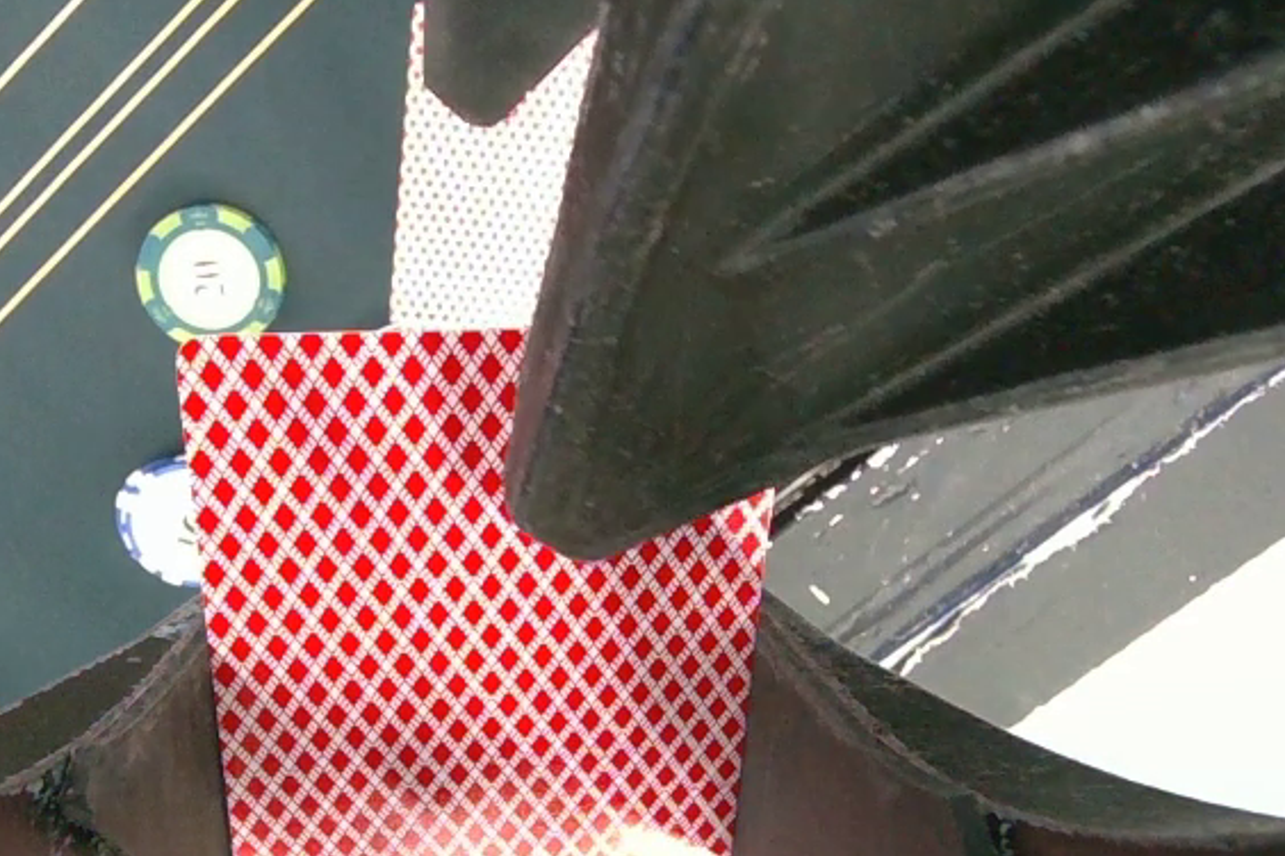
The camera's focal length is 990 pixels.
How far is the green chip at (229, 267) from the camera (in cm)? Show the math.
True size ≈ 4.1 cm
Opposite edges: (136, 278), (284, 262)
Size in pixels = √((284 - 136)² + (278 - 262)²) = 149 px
Depth = focal length × true size / size in pixels = 990 × 4.1 / 149 = 27.2 cm
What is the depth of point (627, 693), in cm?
11.5
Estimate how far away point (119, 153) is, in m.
0.268
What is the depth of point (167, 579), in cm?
29.6
